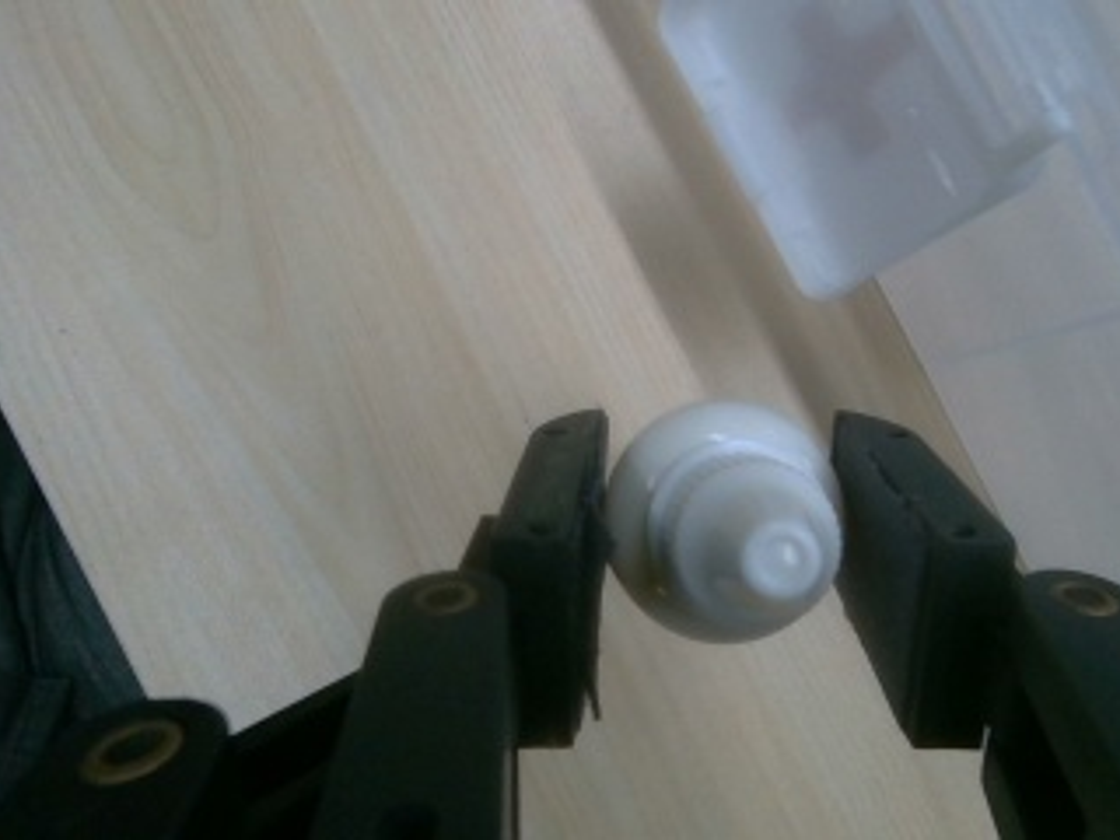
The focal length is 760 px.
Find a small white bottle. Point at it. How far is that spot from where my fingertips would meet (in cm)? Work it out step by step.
Where the fingertips would meet: pixel (705, 478), depth ≈ 11.2 cm
Small white bottle: pixel (722, 495), depth ≈ 8.2 cm
Forward = object depth - fingertip depth = 8.2 - 11.2 = -3.0 cm
Right of the fingertips ≈ -0.1 cm
Down from the fingertips ≈ 0.0 cm
Straight-line distance = √(forward² + right² + down²) = √((-3.0)² + (-0.1)² + 0.0²) = 3.0 cm
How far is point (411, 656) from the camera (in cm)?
6.2
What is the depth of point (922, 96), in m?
0.129
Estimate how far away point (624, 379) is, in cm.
20.0
